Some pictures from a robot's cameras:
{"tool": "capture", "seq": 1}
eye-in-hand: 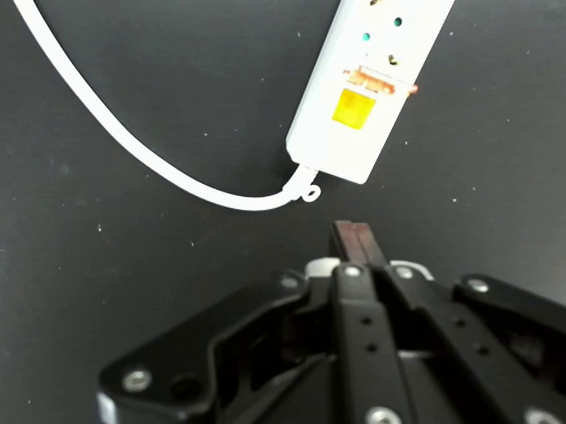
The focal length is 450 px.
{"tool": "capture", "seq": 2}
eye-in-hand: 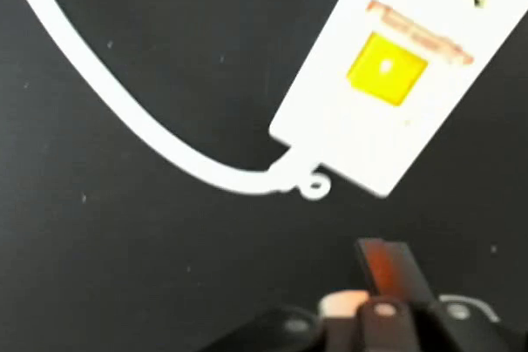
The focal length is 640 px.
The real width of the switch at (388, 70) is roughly 2 cm.
